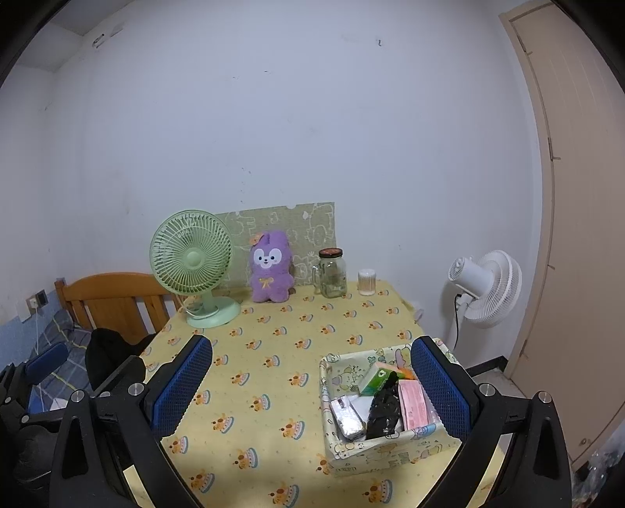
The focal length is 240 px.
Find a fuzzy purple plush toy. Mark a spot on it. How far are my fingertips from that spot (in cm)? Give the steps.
Where the fingertips would meet: pixel (312, 335), depth ≈ 12.9 cm
Fuzzy purple plush toy: pixel (270, 270), depth ≈ 72.3 cm
Forward = object depth − fingertip depth = 72.3 − 12.9 = 59.4 cm
Right of the fingertips ≈ -12.1 cm
Down from the fingertips ≈ -3.4 cm
Straight-line distance = √(forward² + right² + down²) = √(59.4² + (-12.1)² + (-3.4)²) = 60.7 cm
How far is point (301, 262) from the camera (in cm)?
83.1
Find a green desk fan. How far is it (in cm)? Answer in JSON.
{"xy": [193, 258], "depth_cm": 51.6}
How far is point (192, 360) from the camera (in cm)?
8.8
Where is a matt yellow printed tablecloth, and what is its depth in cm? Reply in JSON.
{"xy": [274, 352], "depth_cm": 51.0}
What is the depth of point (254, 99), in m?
0.64
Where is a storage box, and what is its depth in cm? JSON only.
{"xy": [375, 449], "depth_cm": 19.3}
